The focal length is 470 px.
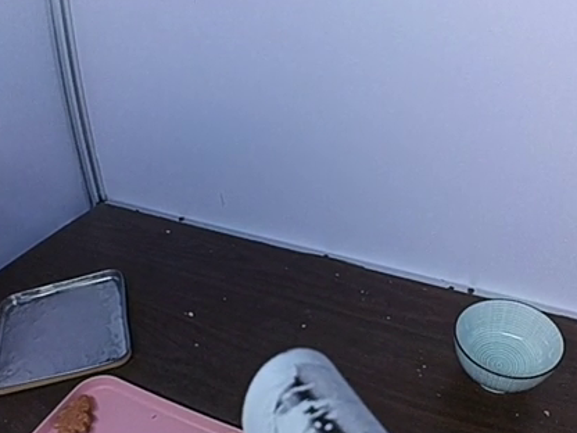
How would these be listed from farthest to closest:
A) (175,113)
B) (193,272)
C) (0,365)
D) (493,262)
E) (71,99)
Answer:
1. (71,99)
2. (175,113)
3. (193,272)
4. (493,262)
5. (0,365)

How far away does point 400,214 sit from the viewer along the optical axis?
594 millimetres

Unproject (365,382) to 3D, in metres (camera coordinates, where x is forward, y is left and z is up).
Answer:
(0.442, -0.075, -0.164)

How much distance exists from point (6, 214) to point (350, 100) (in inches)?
23.47

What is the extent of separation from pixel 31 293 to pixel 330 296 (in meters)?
0.413

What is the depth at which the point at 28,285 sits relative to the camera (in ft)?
2.035

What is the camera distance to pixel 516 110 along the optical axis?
0.466 m

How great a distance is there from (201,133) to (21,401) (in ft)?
1.467

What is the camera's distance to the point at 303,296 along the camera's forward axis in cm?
57.2

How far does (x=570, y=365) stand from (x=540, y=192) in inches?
7.90

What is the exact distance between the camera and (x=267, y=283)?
598mm

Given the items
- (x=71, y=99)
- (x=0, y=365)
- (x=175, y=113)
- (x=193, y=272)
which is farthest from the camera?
(x=71, y=99)

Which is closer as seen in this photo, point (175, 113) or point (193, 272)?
point (193, 272)

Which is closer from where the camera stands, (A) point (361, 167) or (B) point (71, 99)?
(A) point (361, 167)

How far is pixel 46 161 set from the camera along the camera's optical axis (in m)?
0.775

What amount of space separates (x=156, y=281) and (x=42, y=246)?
10.12 inches

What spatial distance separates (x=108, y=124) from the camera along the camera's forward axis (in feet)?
2.591

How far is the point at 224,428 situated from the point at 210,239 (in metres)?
0.353

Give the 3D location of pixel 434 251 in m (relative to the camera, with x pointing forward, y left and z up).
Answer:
(0.592, -0.190, -0.045)

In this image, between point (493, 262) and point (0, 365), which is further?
point (493, 262)

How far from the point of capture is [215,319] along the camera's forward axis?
539mm

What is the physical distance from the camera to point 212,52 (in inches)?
24.50

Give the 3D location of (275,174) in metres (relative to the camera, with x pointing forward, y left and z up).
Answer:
(0.663, 0.019, 0.059)
